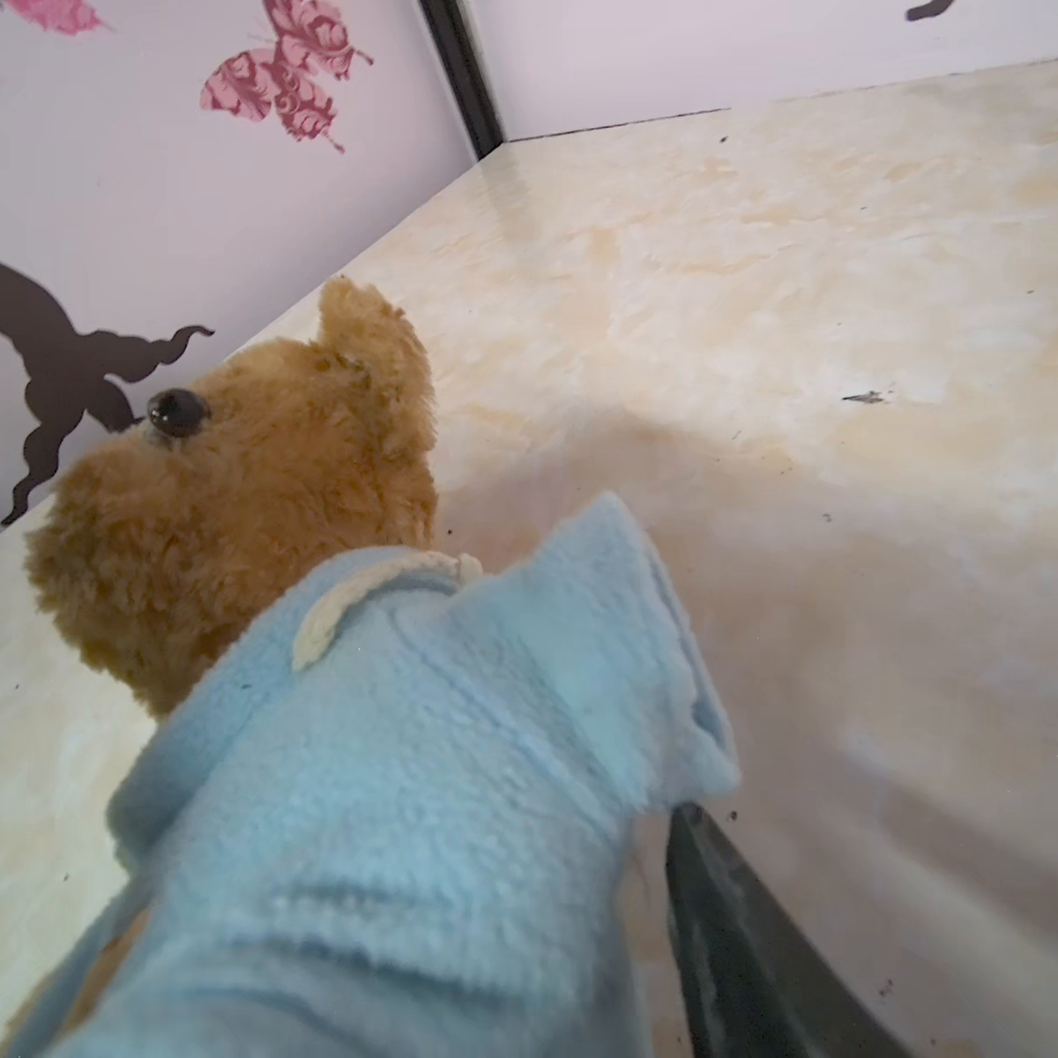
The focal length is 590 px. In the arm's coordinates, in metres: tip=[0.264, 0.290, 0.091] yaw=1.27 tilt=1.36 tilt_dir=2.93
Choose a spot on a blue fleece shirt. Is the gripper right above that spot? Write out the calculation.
Blue fleece shirt: at (372, 817)
Going straight down, the gripper lands at: (503, 840)
Gap right in the image ≈ -0.009 m
Gap up in the image ≈ -0.005 m, ignoring height (the point only appears above the landing spot because of the viewpoint)
Image right, in the arm's axes = (cos(yaw), sin(yaw)) = (cos(1.27), sin(1.27)) = (0.296, 0.955)
Image up, in the arm's axes = (-sin(yaw), cos(yaw)) = (-0.955, 0.296)
Move = gap right × image right + gap up × image up = -0.009 × (0.296, 0.955) + (-0.005) × (-0.955, 0.296) = (0.002, -0.010) m
Target = tip + move = (0.264, 0.290) + (0.002, -0.010) = (0.266, 0.280) m
Distance to move = √(0.002² + (-0.010)²) = 0.010 m
Lined up (within 0.02 m)? 0.010 < 0.02, so yes
